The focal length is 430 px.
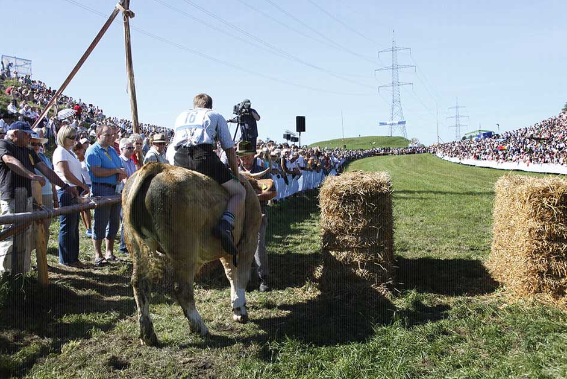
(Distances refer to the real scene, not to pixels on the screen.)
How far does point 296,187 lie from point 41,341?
47.8ft

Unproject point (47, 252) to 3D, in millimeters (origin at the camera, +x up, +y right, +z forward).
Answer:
(-1199, -4484, 8141)

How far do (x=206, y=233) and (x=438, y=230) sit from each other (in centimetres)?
725

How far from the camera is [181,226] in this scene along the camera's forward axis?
4191 millimetres

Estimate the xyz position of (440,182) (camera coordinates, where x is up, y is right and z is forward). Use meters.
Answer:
(0.38, 8.72, 23.72)

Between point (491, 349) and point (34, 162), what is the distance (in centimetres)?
639

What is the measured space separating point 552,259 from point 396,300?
6.60ft

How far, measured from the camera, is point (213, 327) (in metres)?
4.89

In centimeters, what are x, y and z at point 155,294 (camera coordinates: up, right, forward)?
(-143, -175, 585)

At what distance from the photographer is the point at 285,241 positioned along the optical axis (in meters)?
9.63

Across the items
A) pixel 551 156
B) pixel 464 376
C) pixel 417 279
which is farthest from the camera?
pixel 551 156

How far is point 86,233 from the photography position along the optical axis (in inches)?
395

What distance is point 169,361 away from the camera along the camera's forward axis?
4070mm

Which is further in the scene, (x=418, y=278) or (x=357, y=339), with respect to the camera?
(x=418, y=278)

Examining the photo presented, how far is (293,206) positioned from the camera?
16078 millimetres

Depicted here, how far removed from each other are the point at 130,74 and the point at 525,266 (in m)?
10.5

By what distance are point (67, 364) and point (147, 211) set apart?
62.4 inches

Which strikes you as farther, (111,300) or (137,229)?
(111,300)

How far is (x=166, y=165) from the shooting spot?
4.36 meters

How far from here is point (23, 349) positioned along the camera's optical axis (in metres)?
4.19

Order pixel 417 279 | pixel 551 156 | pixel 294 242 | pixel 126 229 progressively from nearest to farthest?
1. pixel 126 229
2. pixel 417 279
3. pixel 294 242
4. pixel 551 156

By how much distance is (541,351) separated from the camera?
4047 millimetres

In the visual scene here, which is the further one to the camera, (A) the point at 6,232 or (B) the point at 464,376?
(A) the point at 6,232
